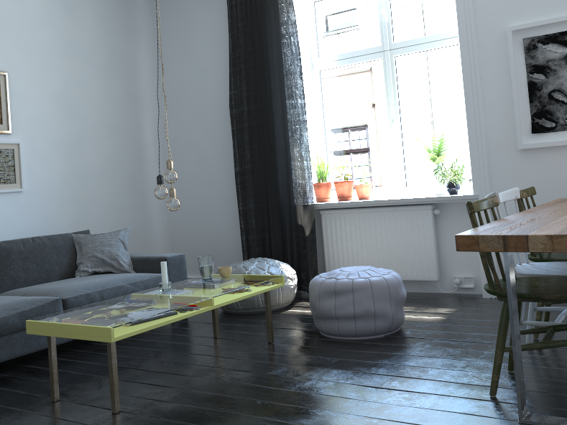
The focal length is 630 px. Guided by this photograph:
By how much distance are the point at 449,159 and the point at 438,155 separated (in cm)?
21

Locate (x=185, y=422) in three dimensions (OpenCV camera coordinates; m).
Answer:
(-0.41, 0.87, 2.71)

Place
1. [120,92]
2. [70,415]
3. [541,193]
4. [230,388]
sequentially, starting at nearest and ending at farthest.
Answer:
[70,415]
[230,388]
[541,193]
[120,92]

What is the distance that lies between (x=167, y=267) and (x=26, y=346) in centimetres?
126

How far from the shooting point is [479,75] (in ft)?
15.3

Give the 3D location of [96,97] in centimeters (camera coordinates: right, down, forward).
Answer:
(-172, -105, 572)

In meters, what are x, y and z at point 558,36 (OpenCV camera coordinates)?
(1.91, -1.23, 4.37)

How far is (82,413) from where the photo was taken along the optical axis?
2919 millimetres

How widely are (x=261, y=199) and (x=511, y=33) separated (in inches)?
97.0

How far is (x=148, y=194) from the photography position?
246 inches

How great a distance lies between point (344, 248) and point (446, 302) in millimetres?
1039

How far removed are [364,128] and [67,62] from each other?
2723 millimetres

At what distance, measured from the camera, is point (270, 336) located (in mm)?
3928

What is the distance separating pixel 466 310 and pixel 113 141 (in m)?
3.46

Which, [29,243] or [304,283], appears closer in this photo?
[29,243]

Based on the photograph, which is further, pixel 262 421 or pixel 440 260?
pixel 440 260

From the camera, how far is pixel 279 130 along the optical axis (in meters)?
5.49

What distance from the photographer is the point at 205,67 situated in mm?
6064

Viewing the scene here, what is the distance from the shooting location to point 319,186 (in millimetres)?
5674

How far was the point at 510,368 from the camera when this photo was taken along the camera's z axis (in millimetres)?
3045

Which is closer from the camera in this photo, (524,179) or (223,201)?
(524,179)

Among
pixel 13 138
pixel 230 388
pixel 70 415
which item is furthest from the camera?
pixel 13 138

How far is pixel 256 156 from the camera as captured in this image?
18.6 ft
